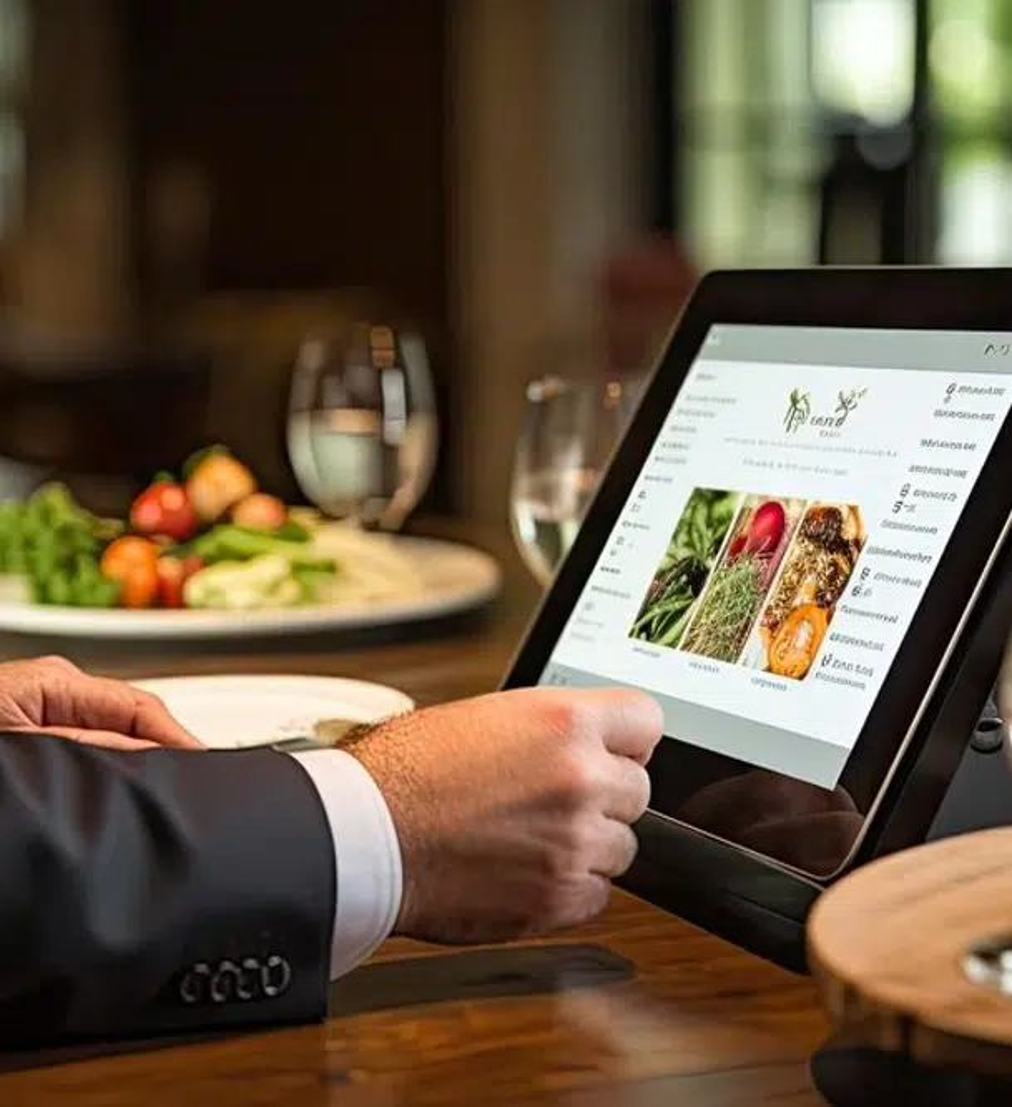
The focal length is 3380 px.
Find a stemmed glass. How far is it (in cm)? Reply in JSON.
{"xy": [562, 462], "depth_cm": 192.4}
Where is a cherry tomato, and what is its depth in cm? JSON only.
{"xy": [133, 570], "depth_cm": 203.8}
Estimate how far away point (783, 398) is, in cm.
144.0
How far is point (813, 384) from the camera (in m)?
1.42
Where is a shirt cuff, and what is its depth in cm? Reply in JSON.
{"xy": [358, 855], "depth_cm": 127.2}
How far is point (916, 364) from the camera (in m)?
1.38
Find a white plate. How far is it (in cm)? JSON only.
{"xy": [268, 703], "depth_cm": 164.4}
